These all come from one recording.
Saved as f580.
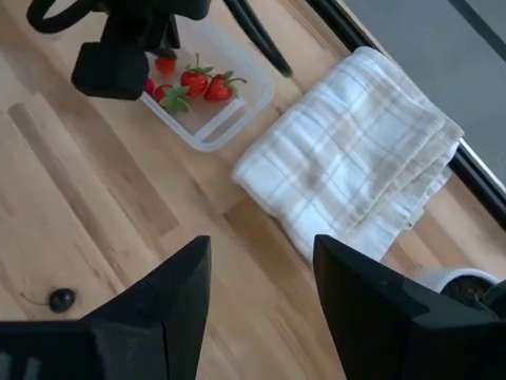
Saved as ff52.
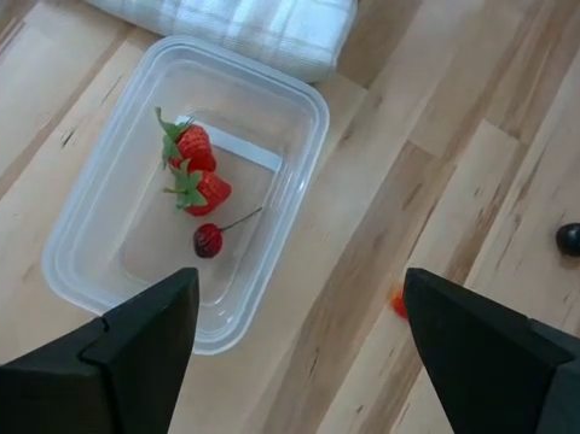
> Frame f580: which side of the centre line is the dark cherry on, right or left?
Left.
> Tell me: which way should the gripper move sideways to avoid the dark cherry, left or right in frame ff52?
Left.
